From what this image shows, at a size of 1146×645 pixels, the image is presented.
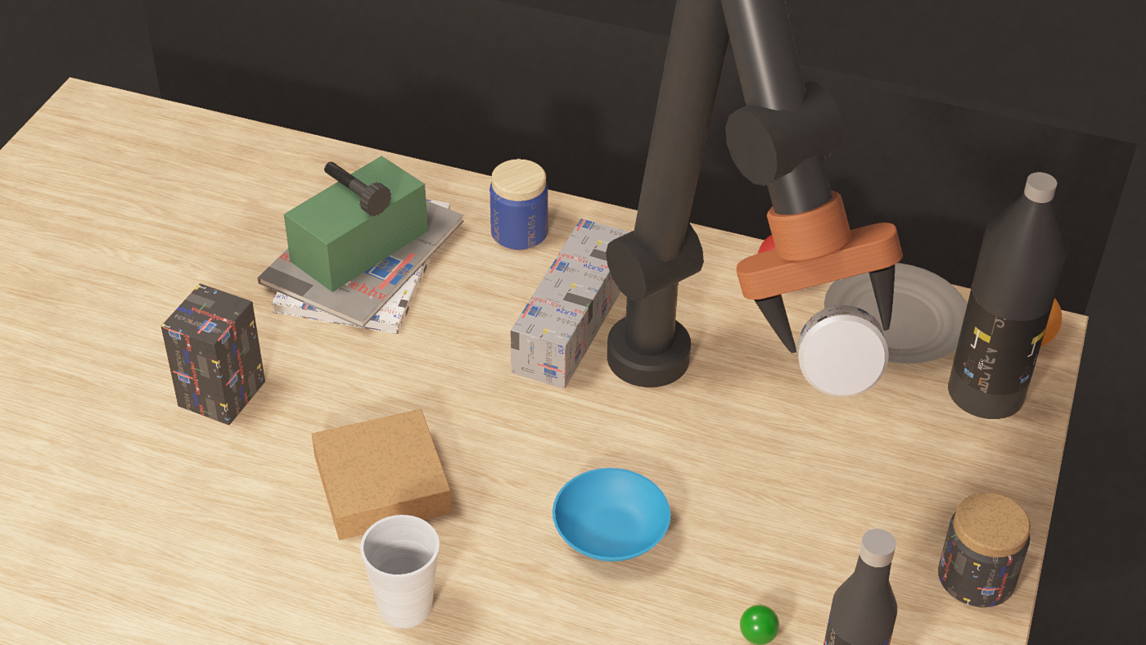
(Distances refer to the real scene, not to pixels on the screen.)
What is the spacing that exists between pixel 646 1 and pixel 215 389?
235.8cm

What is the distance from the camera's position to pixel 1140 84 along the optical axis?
379.1cm

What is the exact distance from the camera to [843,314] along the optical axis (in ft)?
5.292

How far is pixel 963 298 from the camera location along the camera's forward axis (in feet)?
6.707

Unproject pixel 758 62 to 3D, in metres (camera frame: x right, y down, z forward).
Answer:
(0.166, -0.232, 1.521)

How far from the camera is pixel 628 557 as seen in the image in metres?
1.738

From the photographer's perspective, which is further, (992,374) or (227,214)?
(227,214)

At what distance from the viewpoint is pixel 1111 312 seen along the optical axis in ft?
10.692

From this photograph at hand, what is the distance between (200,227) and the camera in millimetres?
2145

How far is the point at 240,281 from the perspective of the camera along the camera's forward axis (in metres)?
2.074

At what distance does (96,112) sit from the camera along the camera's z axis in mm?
2311

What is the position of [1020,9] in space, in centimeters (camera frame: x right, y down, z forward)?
(105.2, -73.6, 399.9)

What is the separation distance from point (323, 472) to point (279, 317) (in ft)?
0.958

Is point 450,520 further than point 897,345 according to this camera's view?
No

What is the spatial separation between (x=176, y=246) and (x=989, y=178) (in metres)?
1.051

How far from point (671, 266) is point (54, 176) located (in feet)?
2.866

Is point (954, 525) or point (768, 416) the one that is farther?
point (768, 416)

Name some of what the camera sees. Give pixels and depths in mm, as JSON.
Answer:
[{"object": "box", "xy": [214, 354], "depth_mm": 1825}, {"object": "jar", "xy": [519, 205], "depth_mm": 2066}]
